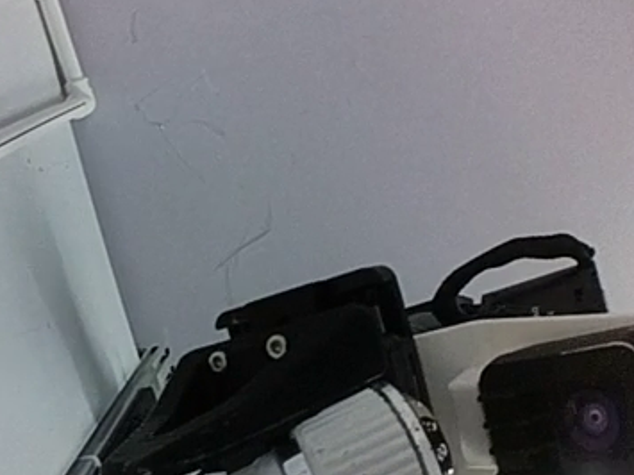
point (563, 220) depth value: 83 cm
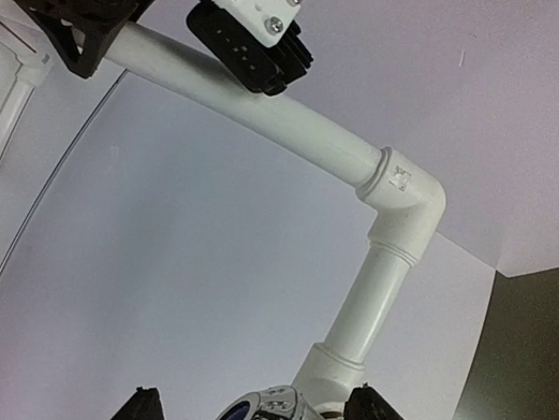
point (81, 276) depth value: 54 cm
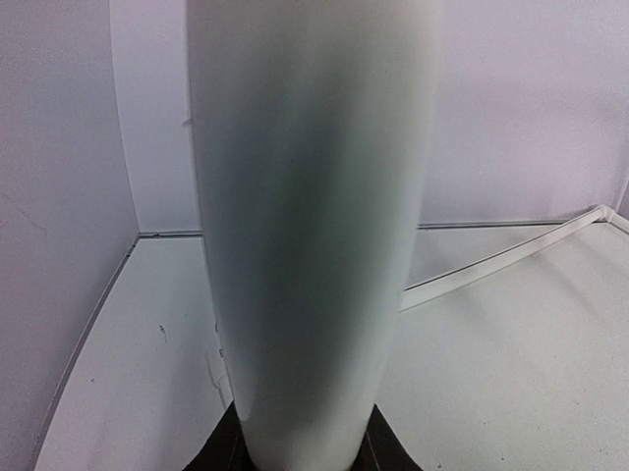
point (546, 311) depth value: 36 cm
